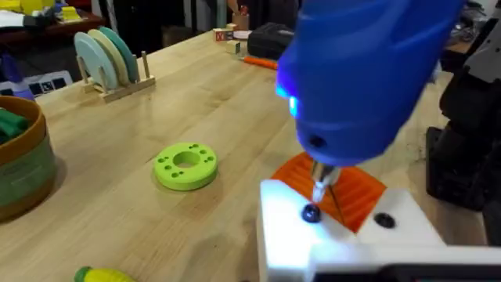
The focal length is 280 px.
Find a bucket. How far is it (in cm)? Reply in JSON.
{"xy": [23, 169], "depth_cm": 31.4}
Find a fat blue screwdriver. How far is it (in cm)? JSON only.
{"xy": [368, 70], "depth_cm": 9.7}
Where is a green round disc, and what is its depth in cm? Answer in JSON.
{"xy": [186, 165], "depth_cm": 42.3}
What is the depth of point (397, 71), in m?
0.097
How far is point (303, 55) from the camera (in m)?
0.106
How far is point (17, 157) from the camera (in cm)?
30.3
